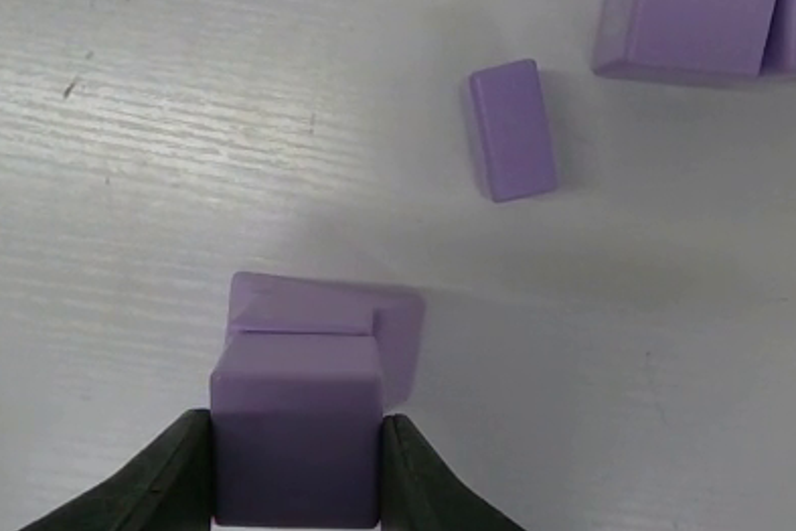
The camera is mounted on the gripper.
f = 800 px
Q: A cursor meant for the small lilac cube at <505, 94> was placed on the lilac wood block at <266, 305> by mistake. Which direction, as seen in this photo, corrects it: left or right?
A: right
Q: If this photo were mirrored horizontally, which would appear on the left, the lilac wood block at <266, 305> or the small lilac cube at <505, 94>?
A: the small lilac cube
